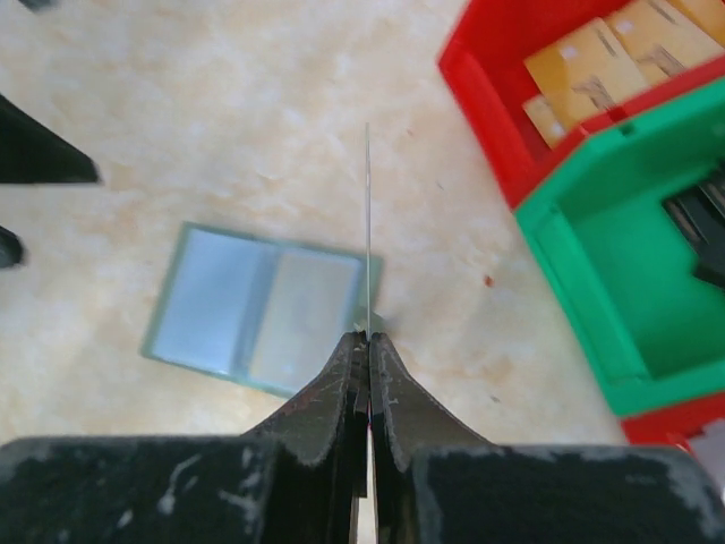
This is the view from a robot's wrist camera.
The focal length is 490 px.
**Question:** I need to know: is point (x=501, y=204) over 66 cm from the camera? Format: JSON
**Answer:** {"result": false}

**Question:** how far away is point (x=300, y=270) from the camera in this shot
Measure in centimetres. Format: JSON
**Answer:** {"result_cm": 34.4}

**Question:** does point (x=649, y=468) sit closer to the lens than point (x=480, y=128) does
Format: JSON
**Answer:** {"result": true}

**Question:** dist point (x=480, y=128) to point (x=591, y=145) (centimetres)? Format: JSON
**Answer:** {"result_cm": 8.4}

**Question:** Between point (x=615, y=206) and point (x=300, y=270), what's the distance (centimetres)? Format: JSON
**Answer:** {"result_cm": 20.5}

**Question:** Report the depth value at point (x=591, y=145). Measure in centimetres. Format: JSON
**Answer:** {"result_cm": 22.4}

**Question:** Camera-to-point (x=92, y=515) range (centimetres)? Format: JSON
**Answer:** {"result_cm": 3.1}

